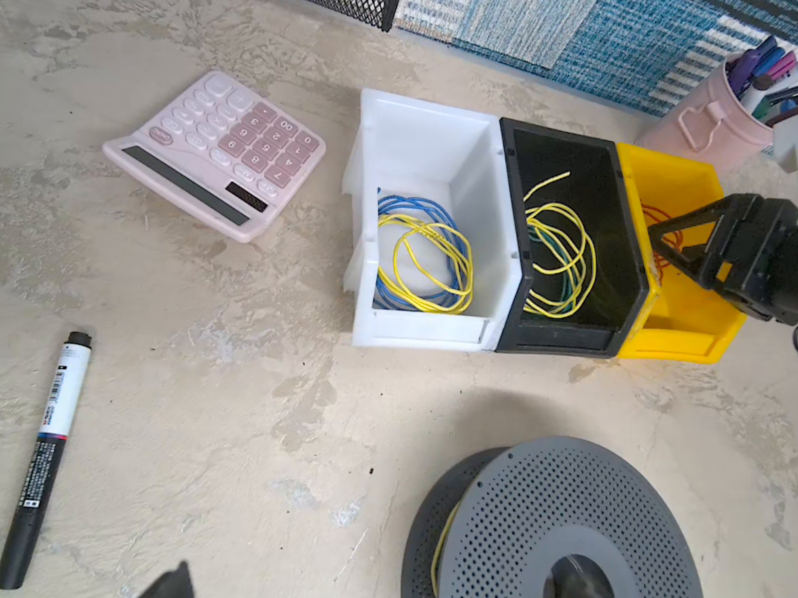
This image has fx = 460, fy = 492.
If the two objects switched spots, which would shift left in the camera's view, the grey perforated spool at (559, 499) or the pink calculator?
The grey perforated spool.

When the pink calculator and the grey perforated spool are slid together sideways, which edge of the grey perforated spool makes contact, left or right?
Left.

